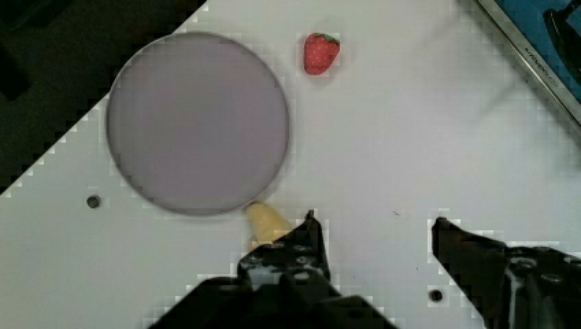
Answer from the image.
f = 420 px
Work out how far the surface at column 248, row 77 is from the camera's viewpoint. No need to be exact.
54cm
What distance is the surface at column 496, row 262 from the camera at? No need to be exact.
13cm
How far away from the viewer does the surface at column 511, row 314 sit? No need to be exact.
12cm
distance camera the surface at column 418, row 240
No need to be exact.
56cm
